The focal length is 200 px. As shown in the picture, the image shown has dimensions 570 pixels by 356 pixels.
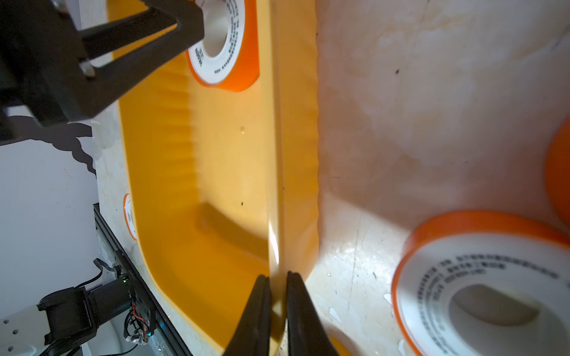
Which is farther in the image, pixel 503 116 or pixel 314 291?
pixel 314 291

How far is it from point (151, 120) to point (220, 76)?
0.080 metres

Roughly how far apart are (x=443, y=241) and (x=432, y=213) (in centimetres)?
2.4

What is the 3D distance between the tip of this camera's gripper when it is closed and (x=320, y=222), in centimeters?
5.7

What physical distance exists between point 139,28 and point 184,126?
0.077 m

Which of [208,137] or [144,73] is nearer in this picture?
[144,73]

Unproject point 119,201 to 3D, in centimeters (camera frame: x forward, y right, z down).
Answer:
(43.2, -34.4, 6.0)

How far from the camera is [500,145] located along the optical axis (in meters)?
0.083

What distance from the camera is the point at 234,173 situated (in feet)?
0.575

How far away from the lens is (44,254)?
1.840ft

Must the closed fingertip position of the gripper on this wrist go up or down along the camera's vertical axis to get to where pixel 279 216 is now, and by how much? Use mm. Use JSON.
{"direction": "up", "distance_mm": 33}

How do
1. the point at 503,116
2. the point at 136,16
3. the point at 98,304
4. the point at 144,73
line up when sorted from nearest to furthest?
1. the point at 503,116
2. the point at 144,73
3. the point at 136,16
4. the point at 98,304

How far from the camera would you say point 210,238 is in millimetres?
198

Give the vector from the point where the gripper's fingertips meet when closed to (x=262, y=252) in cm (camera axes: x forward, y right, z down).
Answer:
(7.3, -1.4, 1.3)

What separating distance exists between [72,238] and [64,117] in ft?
2.446

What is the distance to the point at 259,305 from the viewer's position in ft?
0.239

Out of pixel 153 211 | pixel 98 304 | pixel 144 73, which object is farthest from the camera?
pixel 98 304

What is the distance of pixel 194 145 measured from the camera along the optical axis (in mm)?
201

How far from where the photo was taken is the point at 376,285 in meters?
0.123

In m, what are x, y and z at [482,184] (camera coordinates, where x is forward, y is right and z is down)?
(0.088, 0.090, 0.005)

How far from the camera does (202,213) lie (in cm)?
20.7

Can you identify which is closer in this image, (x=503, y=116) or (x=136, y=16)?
(x=503, y=116)

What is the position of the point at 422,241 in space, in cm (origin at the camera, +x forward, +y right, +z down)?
(8.7, 6.3, 2.8)

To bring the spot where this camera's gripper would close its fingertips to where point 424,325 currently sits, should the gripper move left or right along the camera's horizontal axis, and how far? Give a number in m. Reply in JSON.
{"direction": "right", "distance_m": 0.065}

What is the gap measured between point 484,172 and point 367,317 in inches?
4.08

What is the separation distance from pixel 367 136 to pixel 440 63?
0.043 m

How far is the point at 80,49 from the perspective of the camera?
89 millimetres
